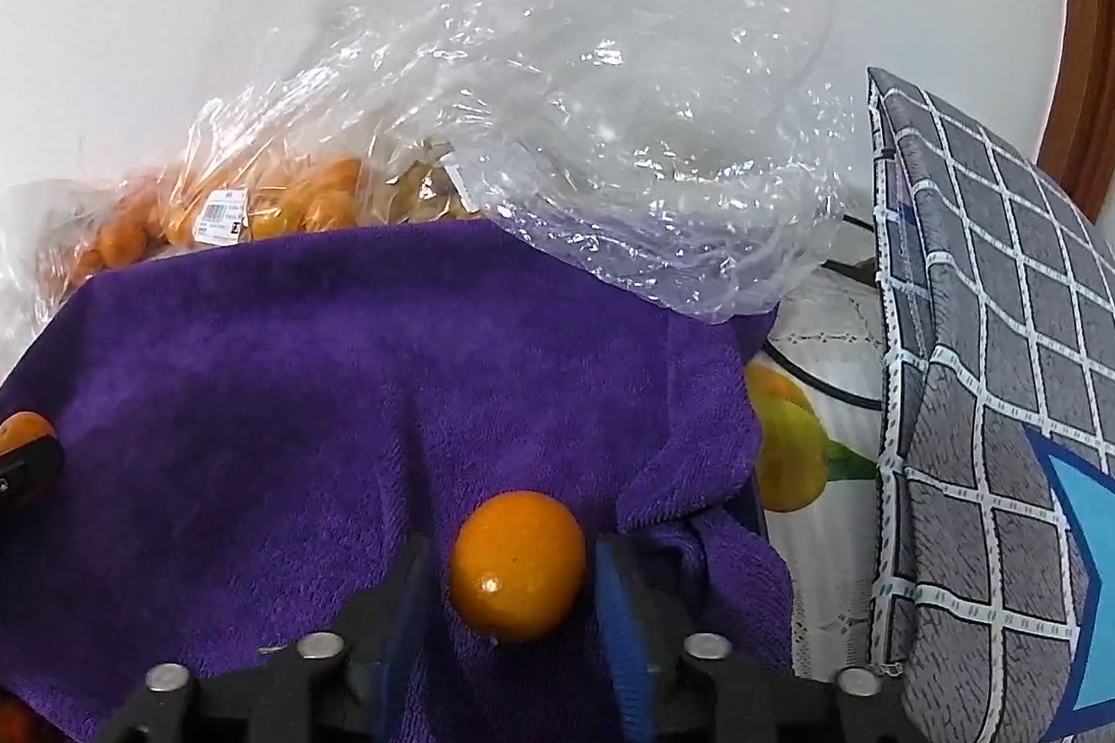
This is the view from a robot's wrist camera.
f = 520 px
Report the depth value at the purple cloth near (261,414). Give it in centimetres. 18.4 cm
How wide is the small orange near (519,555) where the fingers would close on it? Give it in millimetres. 30 mm
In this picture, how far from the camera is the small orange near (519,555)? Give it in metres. 0.109 m
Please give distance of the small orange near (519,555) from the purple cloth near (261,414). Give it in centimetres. 12.8 cm
